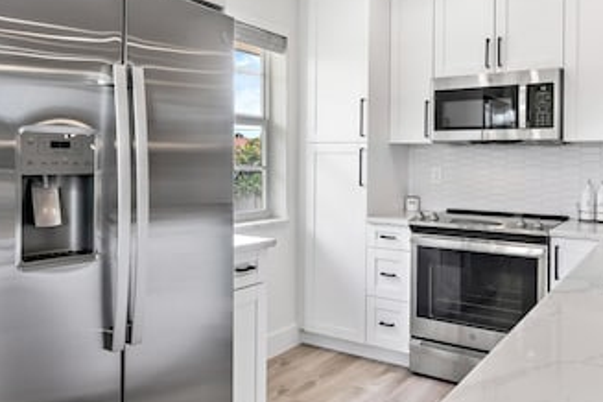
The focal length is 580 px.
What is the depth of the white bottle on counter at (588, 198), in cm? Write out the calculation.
Edges: (588, 179), (586, 222)
Real size ~ 25.6 cm
Size in the image = sqrt((588 - 586)**2 + (222 - 179)**2) = 43 px
Depth = focal length * real size / size in the image = 580 * 25.6 / 43 = 345.3 cm
